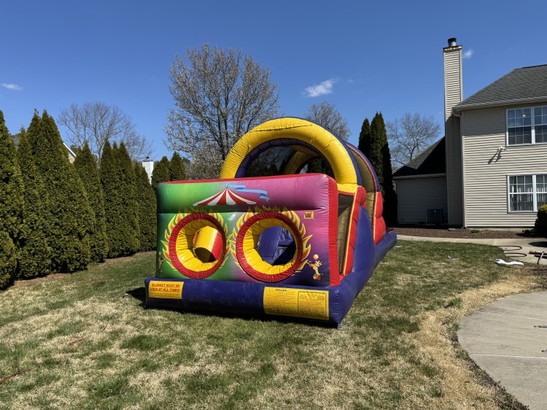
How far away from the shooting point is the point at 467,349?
3547 mm

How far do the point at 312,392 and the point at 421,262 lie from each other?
6169 mm

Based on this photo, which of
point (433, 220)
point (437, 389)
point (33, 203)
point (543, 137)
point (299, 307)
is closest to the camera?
point (437, 389)

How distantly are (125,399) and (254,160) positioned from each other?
5.80 meters

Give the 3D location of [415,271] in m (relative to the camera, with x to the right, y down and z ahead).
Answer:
(2.93, 1.38, 7.35)

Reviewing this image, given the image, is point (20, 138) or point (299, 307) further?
point (20, 138)

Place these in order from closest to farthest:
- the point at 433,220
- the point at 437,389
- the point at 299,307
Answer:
the point at 437,389 → the point at 299,307 → the point at 433,220

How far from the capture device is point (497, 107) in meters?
14.3

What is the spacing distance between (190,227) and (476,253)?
24.8ft

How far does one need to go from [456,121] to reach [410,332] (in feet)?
49.0

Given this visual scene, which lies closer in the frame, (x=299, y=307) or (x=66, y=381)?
(x=66, y=381)

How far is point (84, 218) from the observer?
8664 millimetres

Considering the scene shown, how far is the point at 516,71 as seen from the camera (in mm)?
16562

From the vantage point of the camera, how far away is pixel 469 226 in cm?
1496

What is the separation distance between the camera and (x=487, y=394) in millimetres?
2717

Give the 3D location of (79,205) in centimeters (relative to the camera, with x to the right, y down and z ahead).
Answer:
(-467, 1, 855)

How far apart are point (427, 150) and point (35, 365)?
20340 mm

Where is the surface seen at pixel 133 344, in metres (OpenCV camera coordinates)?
(-1.54, 1.54, 3.93)

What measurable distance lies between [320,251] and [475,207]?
13047mm

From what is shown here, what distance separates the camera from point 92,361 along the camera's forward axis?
3547 millimetres

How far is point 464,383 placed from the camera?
9.49ft

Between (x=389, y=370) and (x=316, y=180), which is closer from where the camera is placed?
(x=389, y=370)

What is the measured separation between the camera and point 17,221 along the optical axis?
23.3ft
